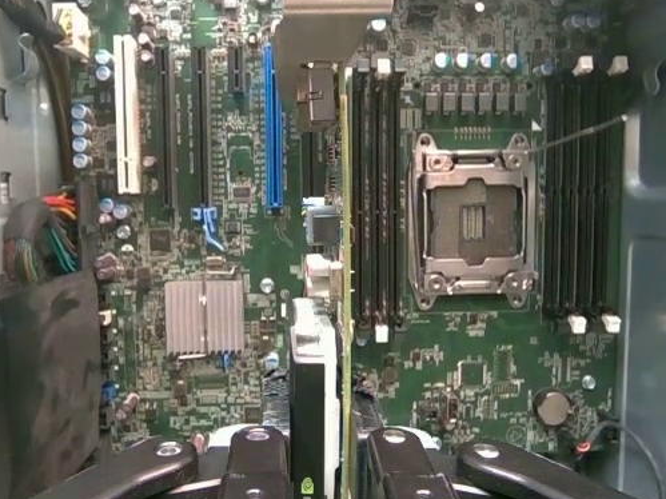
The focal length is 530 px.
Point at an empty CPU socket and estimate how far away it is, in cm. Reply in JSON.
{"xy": [471, 220], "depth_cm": 30.7}
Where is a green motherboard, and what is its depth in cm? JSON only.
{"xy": [491, 375], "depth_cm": 31.7}
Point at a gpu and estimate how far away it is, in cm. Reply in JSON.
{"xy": [320, 360], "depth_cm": 12.1}
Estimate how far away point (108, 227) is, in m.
0.300
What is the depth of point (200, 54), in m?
0.294
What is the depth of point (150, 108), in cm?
29.8
